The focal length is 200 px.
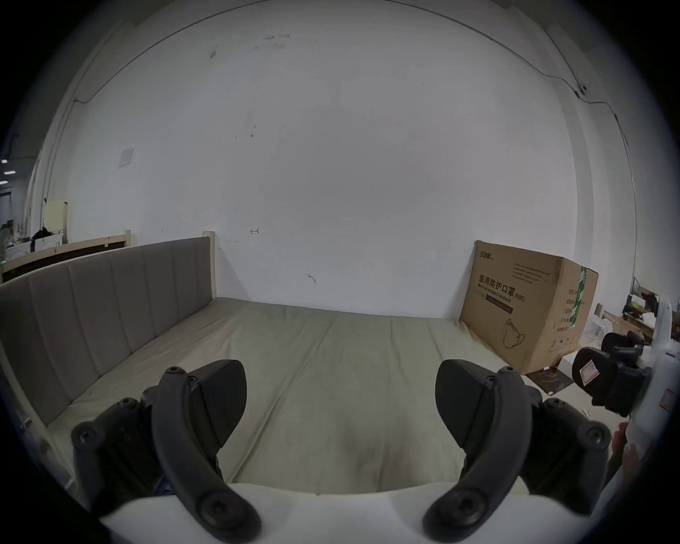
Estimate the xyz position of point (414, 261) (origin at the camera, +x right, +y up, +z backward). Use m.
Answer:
(0.396, 0.060, -1.037)

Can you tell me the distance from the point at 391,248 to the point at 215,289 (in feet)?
3.43

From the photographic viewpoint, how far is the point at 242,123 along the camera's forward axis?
855mm

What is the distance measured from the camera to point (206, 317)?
799mm

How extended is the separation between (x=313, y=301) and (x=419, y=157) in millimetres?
974

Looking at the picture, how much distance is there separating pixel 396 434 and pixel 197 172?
149.9cm

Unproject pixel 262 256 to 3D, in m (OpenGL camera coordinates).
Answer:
(-0.418, 0.087, -1.033)

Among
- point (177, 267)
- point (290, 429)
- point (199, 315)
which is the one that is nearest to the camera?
point (290, 429)

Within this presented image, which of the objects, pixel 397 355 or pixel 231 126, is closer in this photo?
pixel 397 355

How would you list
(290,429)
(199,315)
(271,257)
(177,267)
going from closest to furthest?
(290,429)
(177,267)
(199,315)
(271,257)

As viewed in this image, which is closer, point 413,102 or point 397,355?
point 397,355

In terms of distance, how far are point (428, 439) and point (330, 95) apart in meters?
1.48

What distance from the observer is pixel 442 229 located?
995 millimetres

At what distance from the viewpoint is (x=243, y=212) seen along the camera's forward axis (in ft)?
3.21

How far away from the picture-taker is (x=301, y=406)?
1.419ft

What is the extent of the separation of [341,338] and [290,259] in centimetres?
49.0

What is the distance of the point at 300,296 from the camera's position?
3.541 ft

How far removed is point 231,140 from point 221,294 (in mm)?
912

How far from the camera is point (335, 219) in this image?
991 millimetres

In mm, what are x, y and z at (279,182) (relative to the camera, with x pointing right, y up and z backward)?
(-317, 467, -947)

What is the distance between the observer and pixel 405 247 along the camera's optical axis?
101.9 cm

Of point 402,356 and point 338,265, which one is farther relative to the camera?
point 338,265

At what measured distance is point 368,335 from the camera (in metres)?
0.84
